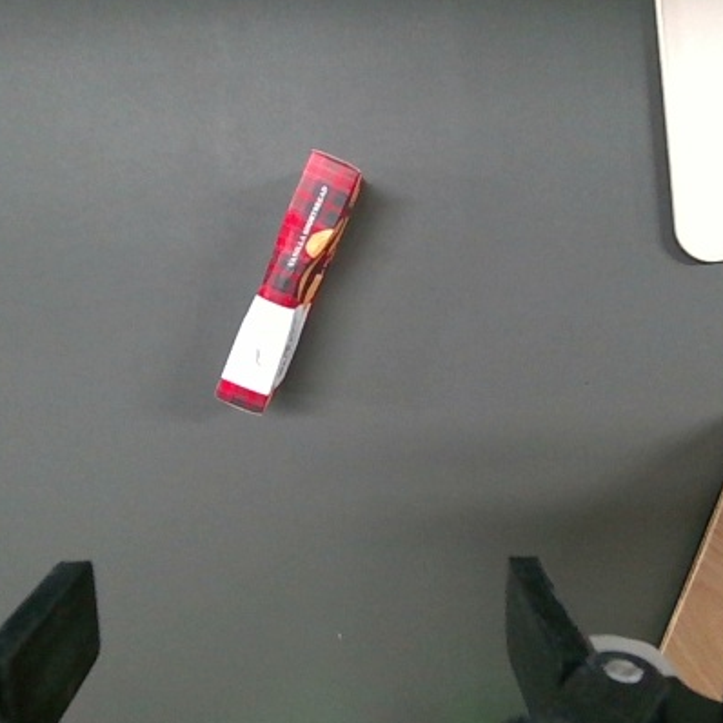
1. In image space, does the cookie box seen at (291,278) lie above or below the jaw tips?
above
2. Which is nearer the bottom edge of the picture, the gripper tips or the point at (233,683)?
the point at (233,683)
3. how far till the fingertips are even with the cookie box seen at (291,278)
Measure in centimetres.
39.4 centimetres
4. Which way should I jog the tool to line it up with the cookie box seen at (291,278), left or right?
left
